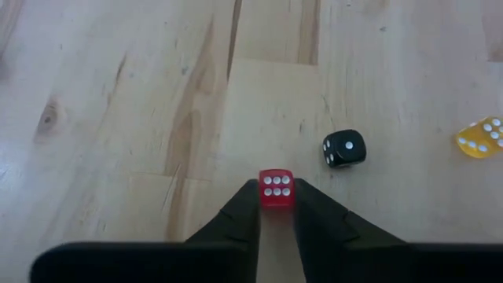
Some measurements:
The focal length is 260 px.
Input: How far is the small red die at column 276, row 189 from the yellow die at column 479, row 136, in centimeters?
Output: 9.1 centimeters.
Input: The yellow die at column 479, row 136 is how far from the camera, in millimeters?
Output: 109 millimeters.
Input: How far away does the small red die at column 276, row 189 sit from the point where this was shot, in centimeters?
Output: 10.2 centimeters.
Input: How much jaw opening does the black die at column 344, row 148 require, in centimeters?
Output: 1.7 centimeters.
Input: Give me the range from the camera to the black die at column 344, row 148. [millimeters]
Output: 103 millimeters.
